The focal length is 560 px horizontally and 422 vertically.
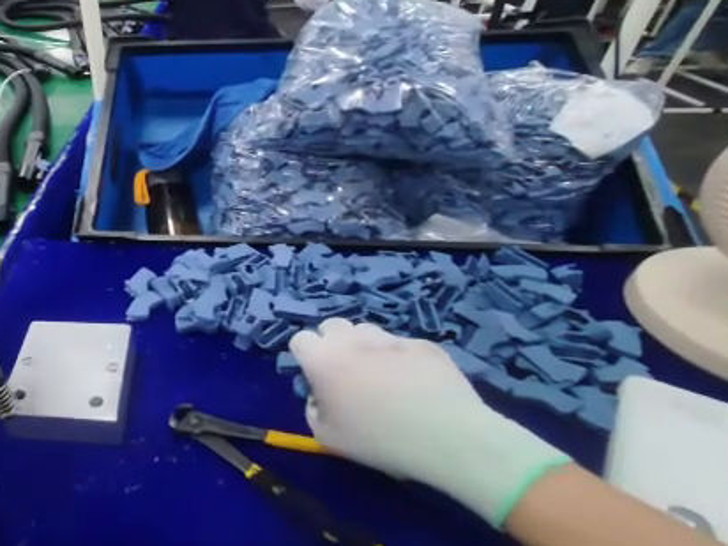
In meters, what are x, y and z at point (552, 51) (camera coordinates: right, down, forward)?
(0.250, -0.410, 0.894)

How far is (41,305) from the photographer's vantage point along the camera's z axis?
49.5cm

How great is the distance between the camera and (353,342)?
433mm

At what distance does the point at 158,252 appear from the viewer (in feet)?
1.969

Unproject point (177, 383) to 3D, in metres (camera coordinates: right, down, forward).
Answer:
(-0.150, 0.127, 0.473)

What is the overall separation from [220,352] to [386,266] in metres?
0.198

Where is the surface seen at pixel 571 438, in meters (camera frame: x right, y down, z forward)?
(0.128, 0.148, 0.518)

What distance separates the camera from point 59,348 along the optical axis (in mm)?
413

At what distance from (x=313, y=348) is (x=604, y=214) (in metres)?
0.531

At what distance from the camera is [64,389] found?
388mm

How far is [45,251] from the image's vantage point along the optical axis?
1.863ft

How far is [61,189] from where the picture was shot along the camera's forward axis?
718 millimetres

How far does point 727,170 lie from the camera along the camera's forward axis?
509mm

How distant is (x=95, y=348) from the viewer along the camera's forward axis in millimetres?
423
